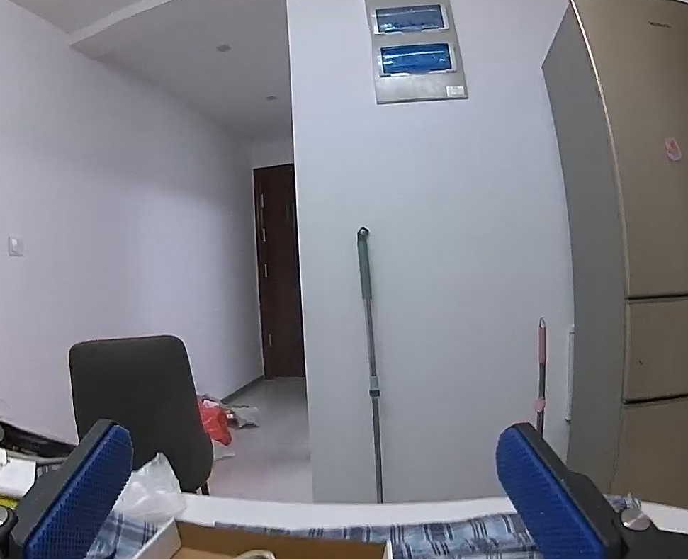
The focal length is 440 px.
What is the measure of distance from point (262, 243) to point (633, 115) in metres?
3.885

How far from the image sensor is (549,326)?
1.364 metres

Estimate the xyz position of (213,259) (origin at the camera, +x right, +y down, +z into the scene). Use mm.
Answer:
(-1078, -170, 3503)

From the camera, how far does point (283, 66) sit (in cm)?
269.0

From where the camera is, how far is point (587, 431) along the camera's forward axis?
1.138m

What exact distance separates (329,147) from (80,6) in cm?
154.6

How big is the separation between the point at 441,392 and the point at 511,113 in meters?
1.003

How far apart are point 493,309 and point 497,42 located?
980 mm

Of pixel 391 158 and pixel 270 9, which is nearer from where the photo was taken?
pixel 391 158

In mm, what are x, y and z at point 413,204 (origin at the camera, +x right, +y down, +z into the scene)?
(238, -256, 1462)

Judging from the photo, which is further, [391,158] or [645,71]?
[391,158]

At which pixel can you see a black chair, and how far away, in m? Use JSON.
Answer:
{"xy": [135, 391], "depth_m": 1.054}

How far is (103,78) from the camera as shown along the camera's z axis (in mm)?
2118

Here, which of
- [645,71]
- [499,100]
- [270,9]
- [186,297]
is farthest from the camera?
[186,297]

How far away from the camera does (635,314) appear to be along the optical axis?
2.835 ft

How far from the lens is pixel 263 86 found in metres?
2.975

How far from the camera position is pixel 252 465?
7.660 feet

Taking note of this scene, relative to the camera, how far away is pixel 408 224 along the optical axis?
146.5 cm
